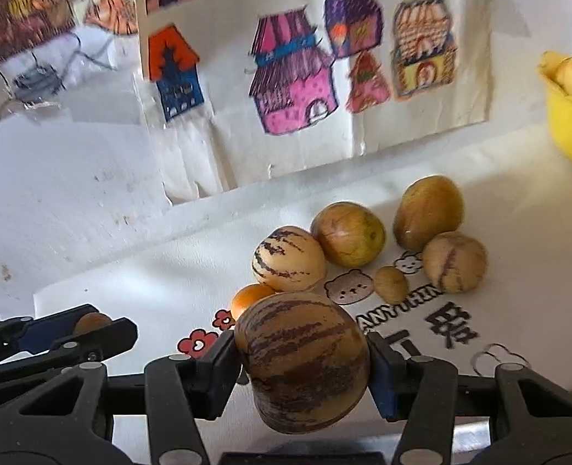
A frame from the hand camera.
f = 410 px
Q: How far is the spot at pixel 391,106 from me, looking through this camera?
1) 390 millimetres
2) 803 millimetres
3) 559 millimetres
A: 1) 390 millimetres
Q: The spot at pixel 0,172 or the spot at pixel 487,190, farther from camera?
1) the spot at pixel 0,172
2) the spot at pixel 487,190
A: 2) the spot at pixel 487,190
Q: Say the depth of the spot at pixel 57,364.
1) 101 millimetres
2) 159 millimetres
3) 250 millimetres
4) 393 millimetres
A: 2) 159 millimetres
